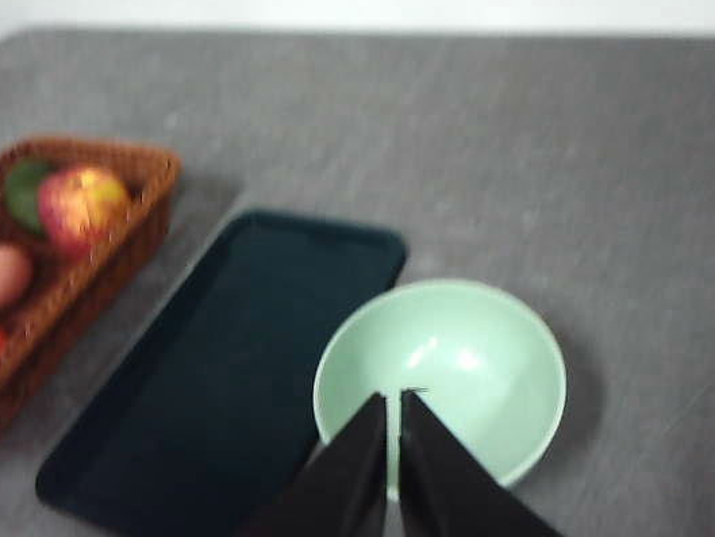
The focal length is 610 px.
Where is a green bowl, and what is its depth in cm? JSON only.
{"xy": [462, 341], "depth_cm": 39.3}
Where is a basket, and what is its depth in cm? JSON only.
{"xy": [72, 290], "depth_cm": 42.1}
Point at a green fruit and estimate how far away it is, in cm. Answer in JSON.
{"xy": [26, 175], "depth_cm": 53.4}
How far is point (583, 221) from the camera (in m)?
0.463
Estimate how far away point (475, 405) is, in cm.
38.2
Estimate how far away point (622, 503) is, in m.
0.326
